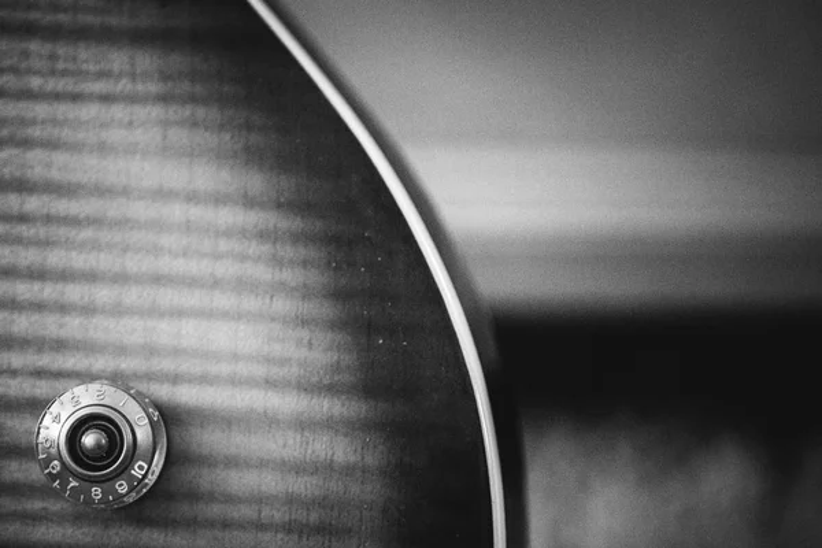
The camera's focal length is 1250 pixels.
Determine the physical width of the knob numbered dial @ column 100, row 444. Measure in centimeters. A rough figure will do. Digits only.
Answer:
3
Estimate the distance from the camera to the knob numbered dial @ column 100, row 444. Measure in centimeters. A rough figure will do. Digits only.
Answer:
26
